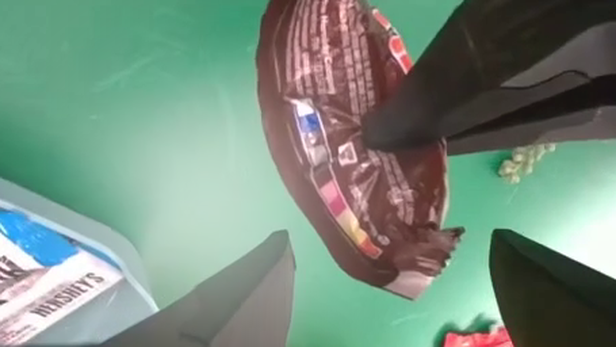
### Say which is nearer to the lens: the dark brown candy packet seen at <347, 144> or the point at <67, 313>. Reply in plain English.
The dark brown candy packet seen at <347, 144> is in front.

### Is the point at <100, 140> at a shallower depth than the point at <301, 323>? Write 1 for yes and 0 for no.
1

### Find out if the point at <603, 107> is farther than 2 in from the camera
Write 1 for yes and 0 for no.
1

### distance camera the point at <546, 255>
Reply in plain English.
I'd estimate 3.3 in.

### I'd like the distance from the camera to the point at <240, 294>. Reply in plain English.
2.9 in or so.

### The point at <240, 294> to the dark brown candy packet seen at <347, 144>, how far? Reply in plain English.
My estimate is 2.1 in.

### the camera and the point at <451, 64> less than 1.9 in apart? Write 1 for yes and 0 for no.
0

